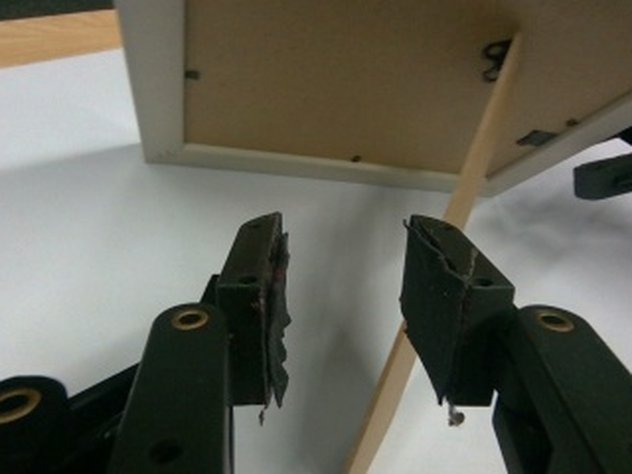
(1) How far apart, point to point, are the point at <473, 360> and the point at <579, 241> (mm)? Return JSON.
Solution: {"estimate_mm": 297}
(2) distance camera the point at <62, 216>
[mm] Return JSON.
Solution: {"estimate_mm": 222}
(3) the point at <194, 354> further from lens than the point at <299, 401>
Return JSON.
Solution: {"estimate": false}
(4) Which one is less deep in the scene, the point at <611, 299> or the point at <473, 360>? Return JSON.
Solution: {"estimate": "point at <473, 360>"}
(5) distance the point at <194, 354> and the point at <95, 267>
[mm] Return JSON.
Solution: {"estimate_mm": 169}
